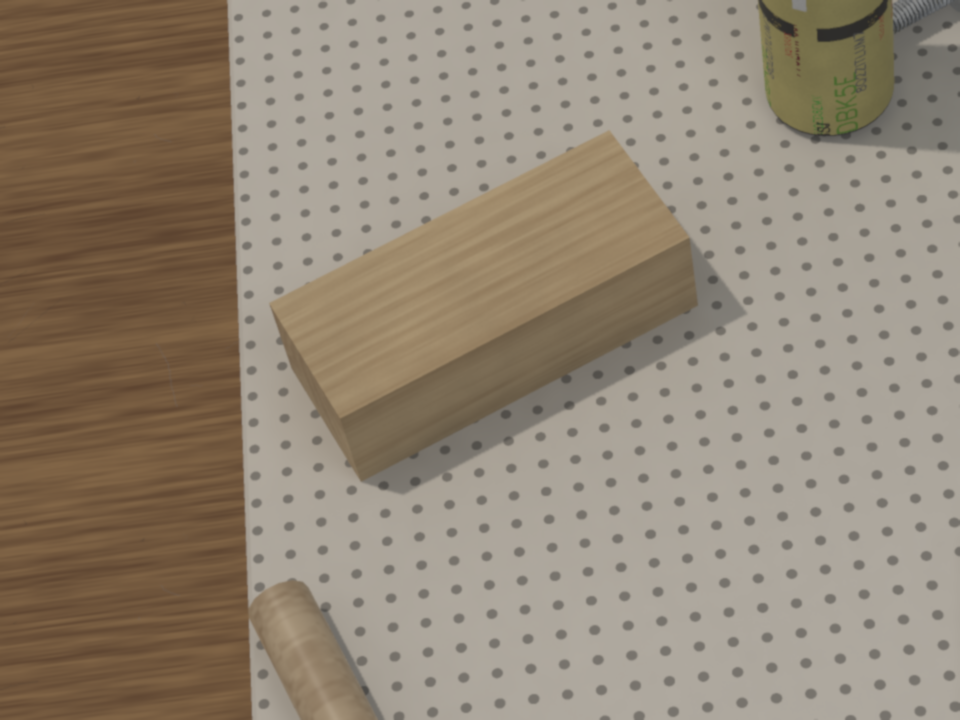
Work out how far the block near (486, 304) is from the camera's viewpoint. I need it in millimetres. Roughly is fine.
1083 millimeters
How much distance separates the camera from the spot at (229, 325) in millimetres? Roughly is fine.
2050 millimeters
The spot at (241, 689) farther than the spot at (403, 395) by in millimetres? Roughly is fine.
811 millimeters
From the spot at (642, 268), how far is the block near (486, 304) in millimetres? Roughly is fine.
62 millimeters
